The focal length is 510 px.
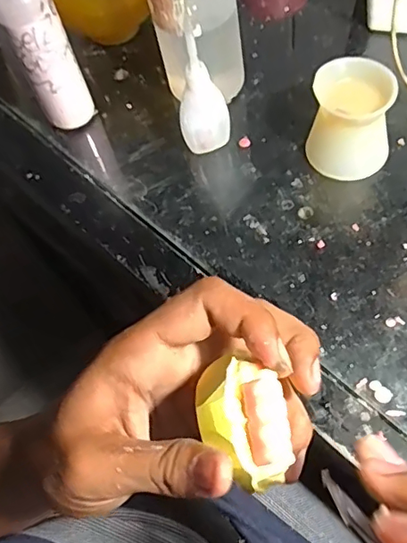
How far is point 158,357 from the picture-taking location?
0.21m

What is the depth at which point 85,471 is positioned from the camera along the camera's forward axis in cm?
19.8

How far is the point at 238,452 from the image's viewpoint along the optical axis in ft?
0.60

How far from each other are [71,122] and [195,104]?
109 mm

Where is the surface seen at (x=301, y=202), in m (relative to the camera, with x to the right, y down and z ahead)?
(0.075, -0.045, 0.381)

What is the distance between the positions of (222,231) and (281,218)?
0.143ft

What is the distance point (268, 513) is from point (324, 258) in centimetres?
17.8

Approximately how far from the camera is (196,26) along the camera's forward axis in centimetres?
38.7

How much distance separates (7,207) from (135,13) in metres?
0.47

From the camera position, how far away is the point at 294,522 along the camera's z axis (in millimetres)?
309

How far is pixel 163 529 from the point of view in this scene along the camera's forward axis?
0.949 ft

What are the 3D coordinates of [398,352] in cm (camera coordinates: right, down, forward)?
(12.7, 5.4, 30.6)

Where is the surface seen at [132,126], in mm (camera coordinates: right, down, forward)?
(-49, -104, 440)

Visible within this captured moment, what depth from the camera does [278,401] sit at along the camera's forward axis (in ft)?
0.60

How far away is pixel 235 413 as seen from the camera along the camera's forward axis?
0.614 ft

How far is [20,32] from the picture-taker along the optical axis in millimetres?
380

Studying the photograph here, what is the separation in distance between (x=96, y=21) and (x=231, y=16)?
11.8cm
